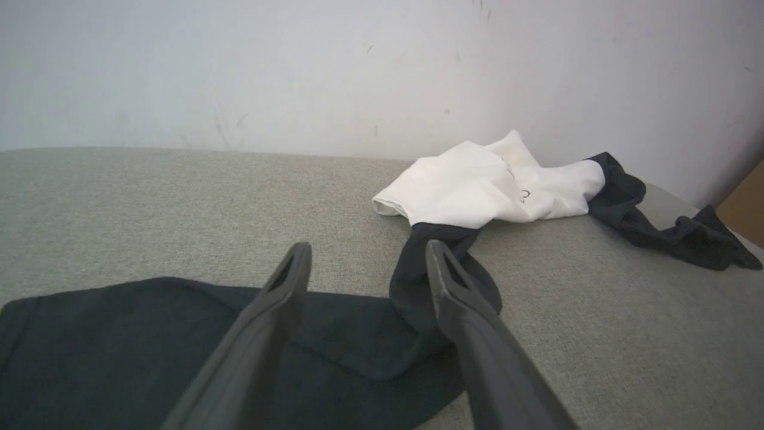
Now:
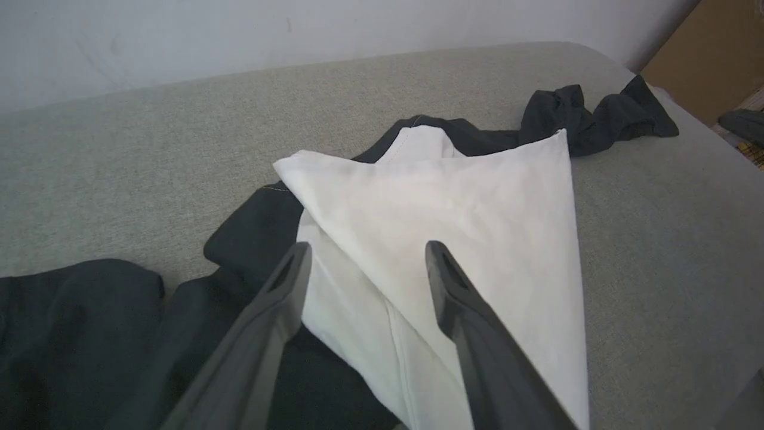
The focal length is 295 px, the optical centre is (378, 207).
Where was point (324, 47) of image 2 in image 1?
[400, 151]
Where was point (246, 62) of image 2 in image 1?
[334, 152]
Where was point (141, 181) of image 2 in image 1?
[234, 208]
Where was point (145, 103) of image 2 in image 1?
[253, 159]
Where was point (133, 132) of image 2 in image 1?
[238, 175]
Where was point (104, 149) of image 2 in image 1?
[212, 181]
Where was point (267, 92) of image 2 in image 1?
[350, 168]
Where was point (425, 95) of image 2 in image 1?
hidden
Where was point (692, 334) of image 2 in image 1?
out of view
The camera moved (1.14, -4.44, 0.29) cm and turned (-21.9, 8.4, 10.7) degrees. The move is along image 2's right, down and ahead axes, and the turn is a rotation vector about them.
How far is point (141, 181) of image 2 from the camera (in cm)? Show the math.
Same point in image 1: (234, 208)
Lens distortion: small
Without the rotation = (234, 208) rotated by (21.9, -8.4, -10.7) degrees = (156, 121)
Parallax in y = 121 - 181 = -60 px
Pixels from centre = 121 - 207 = -86 px
Depth = (focal length * move down - pixels from centre * move ahead) / parallax = (295 * (-4.44) - (-86) * 0.29) / (-60) = (-1309.8 - (-24.94)) / (-60) = -1284.86 / (-60) = 21.4 cm
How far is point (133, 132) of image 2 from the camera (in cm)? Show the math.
Same point in image 1: (238, 175)
Lens distortion: small
Without the rotation = (238, 175) rotated by (21.9, -8.4, -10.7) degrees = (144, 80)
Parallax in y = 80 - 132 = -52 px
Pixels from centre = 80 - 207 = -127 px
Depth = (focal length * move down - pixels from centre * move ahead) / parallax = (295 * (-4.44) - (-127) * 0.29) / (-52) = (-1309.8 - (-36.83)) / (-52) = -1272.97 / (-52) = 24.5 cm
